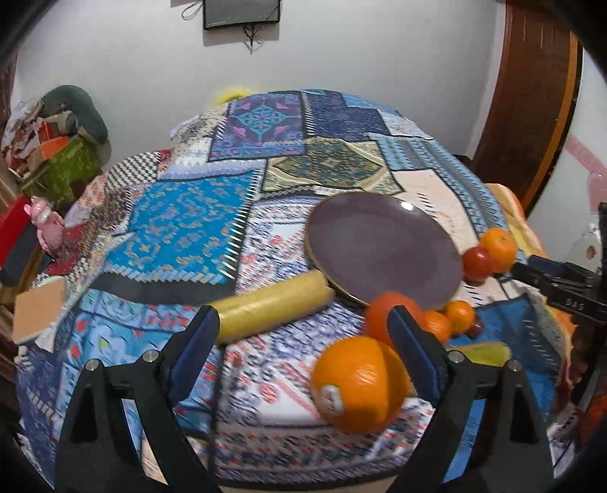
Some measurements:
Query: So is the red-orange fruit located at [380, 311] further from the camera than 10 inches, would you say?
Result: No.
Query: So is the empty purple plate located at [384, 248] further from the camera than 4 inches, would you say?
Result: Yes.
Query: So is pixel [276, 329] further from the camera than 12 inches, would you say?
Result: No.
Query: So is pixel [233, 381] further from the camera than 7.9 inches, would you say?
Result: No.
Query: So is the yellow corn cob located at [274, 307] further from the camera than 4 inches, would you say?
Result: Yes.
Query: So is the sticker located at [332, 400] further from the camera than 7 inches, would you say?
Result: No.
